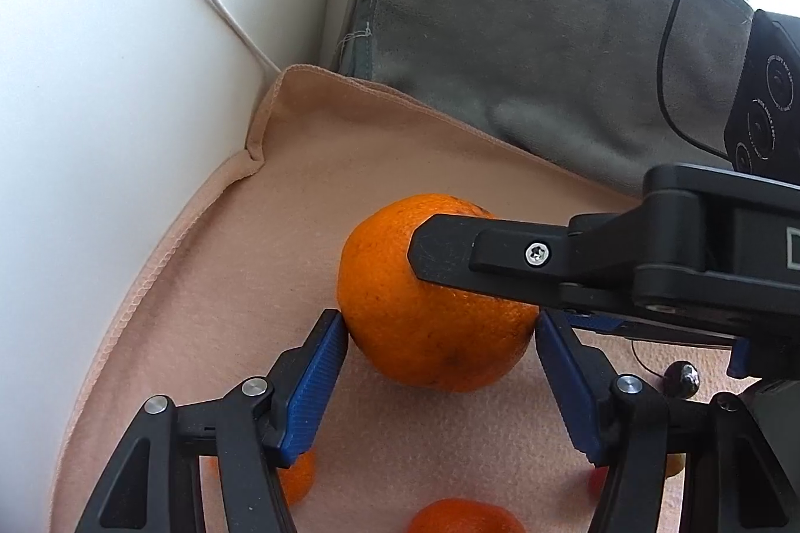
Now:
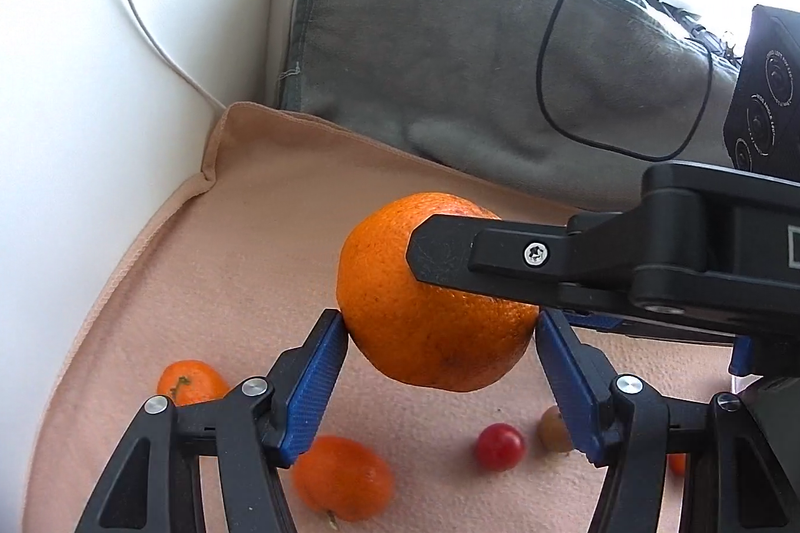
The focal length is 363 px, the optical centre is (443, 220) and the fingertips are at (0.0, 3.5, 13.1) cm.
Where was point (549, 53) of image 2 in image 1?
[667, 44]
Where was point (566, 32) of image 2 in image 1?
[680, 22]
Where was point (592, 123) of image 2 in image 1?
[690, 121]
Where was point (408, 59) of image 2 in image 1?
[503, 30]
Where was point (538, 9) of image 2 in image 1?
out of view
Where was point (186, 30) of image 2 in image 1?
out of view
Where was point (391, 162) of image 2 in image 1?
[475, 147]
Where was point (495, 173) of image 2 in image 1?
[589, 167]
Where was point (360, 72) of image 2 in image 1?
[442, 40]
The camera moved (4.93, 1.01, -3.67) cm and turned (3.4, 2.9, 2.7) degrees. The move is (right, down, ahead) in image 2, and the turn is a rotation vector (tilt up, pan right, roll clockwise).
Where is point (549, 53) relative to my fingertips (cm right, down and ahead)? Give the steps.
In image 1: (667, 44)
Lens distortion: too large to triangulate
Depth by eye: about 22.7 cm
Right of the camera: about 7.4 cm
Down from the camera: about -11.7 cm
From the fingertips = (right, down, depth) - fingertips = (7.4, -11.7, 22.7) - (0.0, 3.5, 13.1) = (7.4, -15.2, 9.6) cm
If I closed now, would that point be between the fingertips? no
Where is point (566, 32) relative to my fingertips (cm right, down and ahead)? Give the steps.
In image 1: (680, 22)
Lens distortion: too large to triangulate
Depth by eye: about 21.5 cm
Right of the camera: about 8.4 cm
Down from the camera: about -13.0 cm
From the fingertips = (right, down, depth) - fingertips = (8.4, -13.0, 21.5) - (0.0, 3.5, 13.1) = (8.4, -16.5, 8.4) cm
If I closed now, would that point be between the fingertips? no
